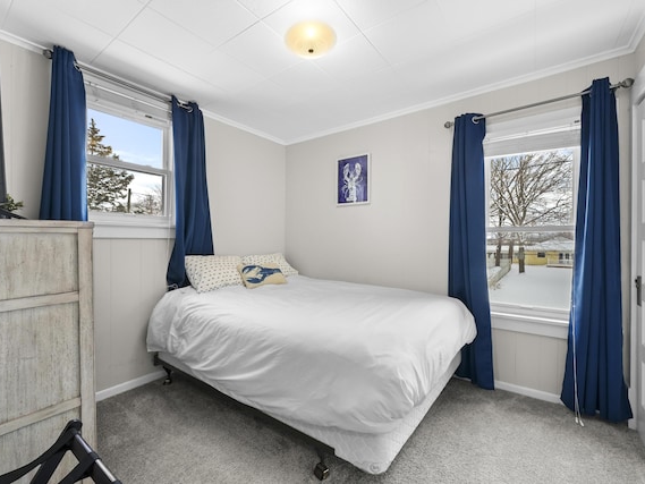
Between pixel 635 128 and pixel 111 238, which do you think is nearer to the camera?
pixel 635 128

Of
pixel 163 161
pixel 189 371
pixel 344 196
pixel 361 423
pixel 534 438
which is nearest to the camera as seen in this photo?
pixel 361 423

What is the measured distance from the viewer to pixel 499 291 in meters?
2.60

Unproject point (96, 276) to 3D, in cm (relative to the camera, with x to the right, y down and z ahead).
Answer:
(-164, 25, 234)

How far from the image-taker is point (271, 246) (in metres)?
3.73

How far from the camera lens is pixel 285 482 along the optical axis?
1526 millimetres

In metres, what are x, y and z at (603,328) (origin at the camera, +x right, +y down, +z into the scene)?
(1.79, 0.55, 2.00)

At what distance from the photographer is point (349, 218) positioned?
132 inches

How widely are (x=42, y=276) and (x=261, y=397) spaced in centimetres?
114

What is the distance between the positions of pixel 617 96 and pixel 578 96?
8.0 inches

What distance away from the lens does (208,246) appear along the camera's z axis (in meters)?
2.94

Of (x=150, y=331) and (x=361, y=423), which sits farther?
(x=150, y=331)

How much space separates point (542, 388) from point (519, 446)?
2.39 feet

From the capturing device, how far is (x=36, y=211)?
2.10 m

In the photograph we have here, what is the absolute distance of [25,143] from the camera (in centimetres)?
205

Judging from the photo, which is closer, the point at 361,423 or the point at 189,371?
the point at 361,423

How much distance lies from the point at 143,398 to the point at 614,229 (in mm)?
3402

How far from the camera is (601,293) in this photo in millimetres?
2004

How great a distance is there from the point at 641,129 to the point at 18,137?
12.5ft

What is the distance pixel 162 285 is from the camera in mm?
2714

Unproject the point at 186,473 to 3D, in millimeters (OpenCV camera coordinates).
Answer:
(-679, 1157, 1602)

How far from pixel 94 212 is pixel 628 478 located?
11.7ft

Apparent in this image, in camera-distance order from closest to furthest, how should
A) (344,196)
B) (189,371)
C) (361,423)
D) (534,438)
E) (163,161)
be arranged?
1. (361,423)
2. (534,438)
3. (189,371)
4. (163,161)
5. (344,196)
